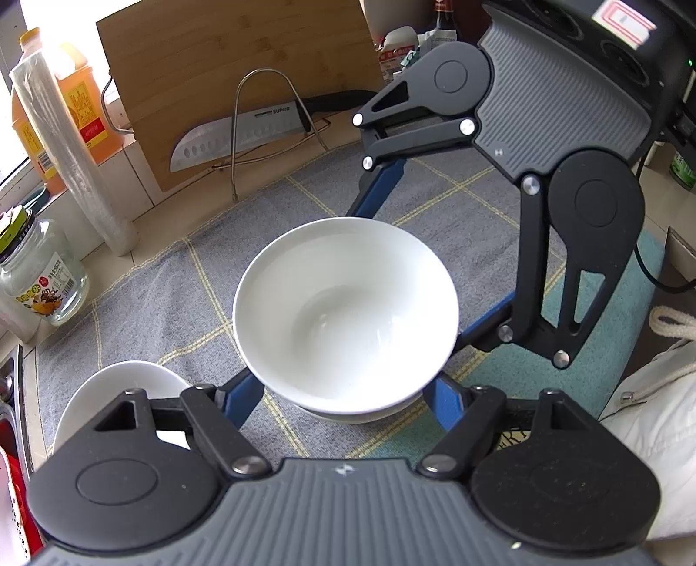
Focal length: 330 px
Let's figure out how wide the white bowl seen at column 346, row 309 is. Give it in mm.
About 104 mm.
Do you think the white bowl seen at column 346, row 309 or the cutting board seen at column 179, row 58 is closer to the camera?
The nearer one is the white bowl.
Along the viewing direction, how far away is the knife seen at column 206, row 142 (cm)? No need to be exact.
Estimated at 33 cm.
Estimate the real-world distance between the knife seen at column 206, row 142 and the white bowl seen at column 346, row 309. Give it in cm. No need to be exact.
29 cm
